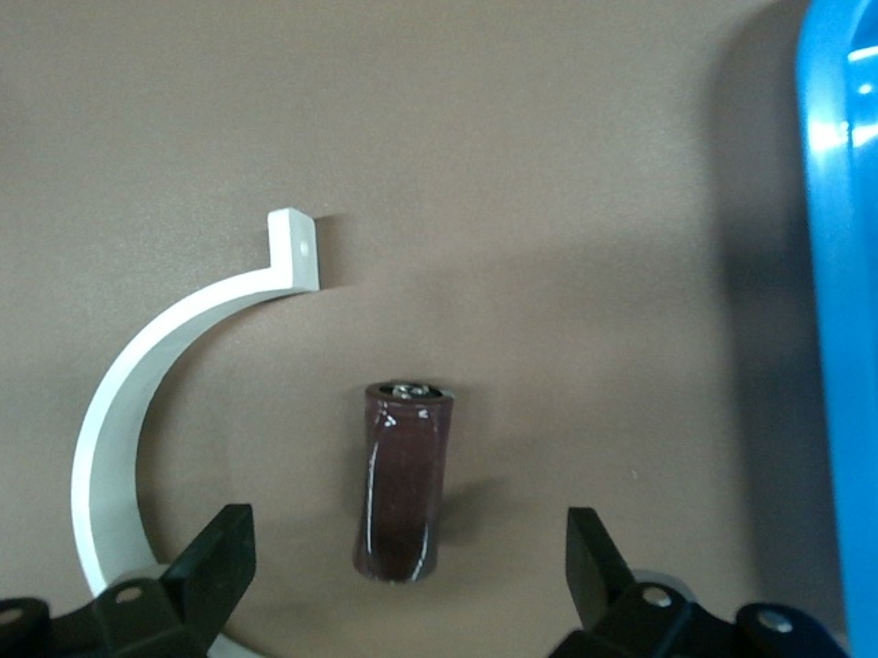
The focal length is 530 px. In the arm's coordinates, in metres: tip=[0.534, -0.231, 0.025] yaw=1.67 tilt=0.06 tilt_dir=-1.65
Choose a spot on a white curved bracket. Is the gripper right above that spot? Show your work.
White curved bracket: at (115, 425)
Where the gripper would land: (411, 528)
Gap right in the picture ≈ -0.101 m
Gap up in the picture ≈ 0.032 m
Picture right, in the arm's axes = (cos(yaw), sin(yaw)) = (cos(1.67), sin(1.67)) = (-0.099, 0.995)
Picture up, in the arm's axes = (-sin(yaw), cos(yaw)) = (-0.995, -0.099)
Move = gap right × picture right + gap up × picture up = -0.101 × (-0.099, 0.995) + 0.032 × (-0.995, -0.099) = (-0.022, -0.104) m
Target = tip + move = (0.534, -0.231) + (-0.022, -0.104) = (0.512, -0.335) m
Distance to move = √((-0.022)² + (-0.104)²) = 0.106 m
Lined up (within 0.02 m)? 0.106 ≥ 0.02, so no
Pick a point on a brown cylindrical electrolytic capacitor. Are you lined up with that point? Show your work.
Brown cylindrical electrolytic capacitor: at (404, 481)
Where the gripper would land: (411, 528)
Gap right in the picture ≈ -0.001 m
Gap up in the picture ≈ 0.015 m
Picture right, in the arm's axes = (cos(yaw), sin(yaw)) = (cos(1.67), sin(1.67)) = (-0.099, 0.995)
Picture up, in the arm's axes = (-sin(yaw), cos(yaw)) = (-0.995, -0.099)
Move = gap right × picture right + gap up × picture up = -0.001 × (-0.099, 0.995) + 0.015 × (-0.995, -0.099) = (-0.015, -0.002) m
Target = tip + move = (0.534, -0.231) + (-0.015, -0.002) = (0.519, -0.233) m
Distance to move = √((-0.015)² + (-0.002)²) = 0.015 m
Lined up (within 0.02 m)? 0.015 < 0.02, so yes
